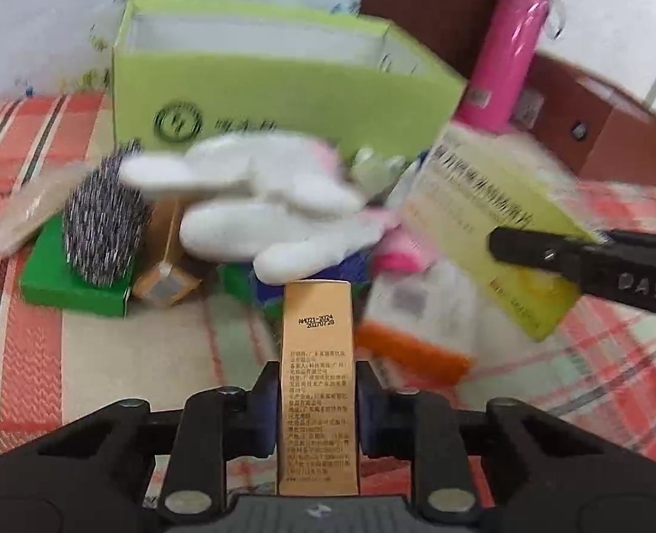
From where this photo was taken, how far away is point (x=362, y=107)?
[A] 22.2 cm [B] 33.7 cm
[B]
Give the depth of the orange-and-white box @ (x=415, y=331) relative to the camera.
[A] 7.0 cm [B] 44.1 cm [C] 12.9 cm [D] 23.9 cm
[D]
Give the depth of the small green box @ (x=73, y=289) relative to the camera.
[A] 5.9 cm [B] 13.4 cm [C] 8.9 cm [D] 20.2 cm
[D]
How far from the camera would you say the slim gold box @ (x=319, y=331) is?
[A] 54.8 cm [B] 14.2 cm [C] 22.3 cm [D] 35.0 cm
[B]
Depth check: which is nearer the camera, point (x=69, y=166) or the steel scrubber @ (x=106, y=229)?
[A] point (x=69, y=166) [B] the steel scrubber @ (x=106, y=229)
[B]
Estimate the camera's range to point (x=318, y=29).
[A] 42.5 cm [B] 29.0 cm
[A]
What's the distance to point (x=118, y=218) from the camera position?
[A] 19.9 cm [B] 11.5 cm
[A]
Roughly how far is the slim gold box @ (x=319, y=331) from the steel scrubber @ (x=106, y=229) in the actual scene?
[A] 24.8 cm [B] 50.2 cm [C] 12.3 cm [D] 6.1 cm
[C]
